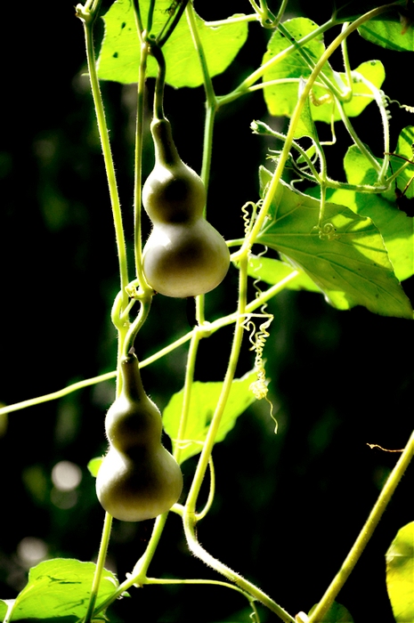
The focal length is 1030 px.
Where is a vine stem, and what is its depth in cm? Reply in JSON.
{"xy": [106, 149], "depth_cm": 82.9}
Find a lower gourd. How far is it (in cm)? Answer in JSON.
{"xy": [135, 456], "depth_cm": 75.1}
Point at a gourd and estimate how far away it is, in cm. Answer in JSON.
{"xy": [178, 226], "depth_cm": 72.0}
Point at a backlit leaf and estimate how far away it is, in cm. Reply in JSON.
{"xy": [60, 591], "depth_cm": 99.2}
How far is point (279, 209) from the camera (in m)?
0.940
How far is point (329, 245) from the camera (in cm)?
93.2
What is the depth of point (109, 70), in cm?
102.1
